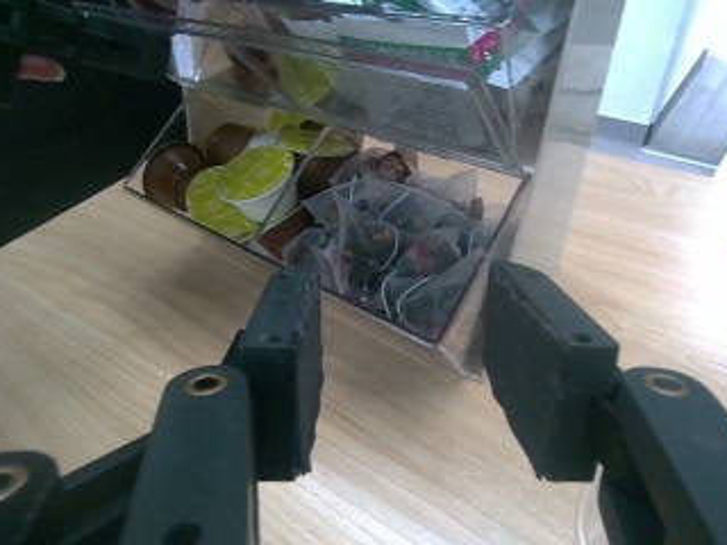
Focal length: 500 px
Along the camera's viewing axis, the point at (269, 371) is 7.3 centimetres out.
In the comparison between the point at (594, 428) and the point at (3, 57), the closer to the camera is the point at (594, 428).
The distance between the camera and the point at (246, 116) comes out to 37.0 centimetres.
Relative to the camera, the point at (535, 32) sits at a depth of 19.4 centimetres.
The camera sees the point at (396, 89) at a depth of 22.0 centimetres.
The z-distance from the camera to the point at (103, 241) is 43.2 centimetres.
